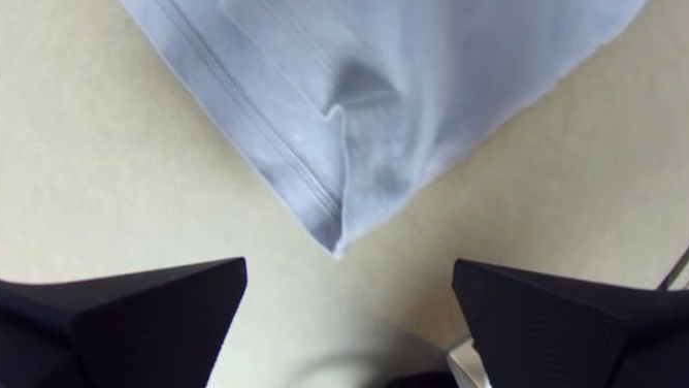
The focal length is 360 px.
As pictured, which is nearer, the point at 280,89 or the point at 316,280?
the point at 280,89

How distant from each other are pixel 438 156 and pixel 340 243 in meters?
0.056

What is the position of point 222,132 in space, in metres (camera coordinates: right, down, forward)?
(-0.049, -0.024, 0.137)

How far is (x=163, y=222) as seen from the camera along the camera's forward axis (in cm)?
14.5

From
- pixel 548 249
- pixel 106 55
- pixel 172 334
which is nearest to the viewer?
pixel 172 334

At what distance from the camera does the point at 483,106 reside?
0.468ft

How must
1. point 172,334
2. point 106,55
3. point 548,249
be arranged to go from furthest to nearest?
point 548,249 > point 106,55 > point 172,334

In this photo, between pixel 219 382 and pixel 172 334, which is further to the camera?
pixel 219 382

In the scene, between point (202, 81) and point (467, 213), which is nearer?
point (202, 81)

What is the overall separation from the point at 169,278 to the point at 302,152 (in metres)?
0.085

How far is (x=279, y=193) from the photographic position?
0.479 ft

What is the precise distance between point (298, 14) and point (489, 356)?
0.442 feet

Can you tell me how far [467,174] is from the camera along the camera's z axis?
0.151 meters

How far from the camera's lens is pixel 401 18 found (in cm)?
13.0

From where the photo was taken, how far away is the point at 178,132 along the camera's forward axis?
0.135m

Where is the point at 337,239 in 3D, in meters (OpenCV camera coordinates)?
(-0.003, 0.020, 0.154)

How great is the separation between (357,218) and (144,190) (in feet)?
0.311

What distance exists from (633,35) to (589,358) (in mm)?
193

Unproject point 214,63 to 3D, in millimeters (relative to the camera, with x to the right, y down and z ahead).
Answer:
(-52, -51, 128)

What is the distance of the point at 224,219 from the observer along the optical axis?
0.147m

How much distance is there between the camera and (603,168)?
0.516 ft

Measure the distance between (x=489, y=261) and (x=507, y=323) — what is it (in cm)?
9.5

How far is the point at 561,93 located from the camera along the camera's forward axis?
5.66 inches
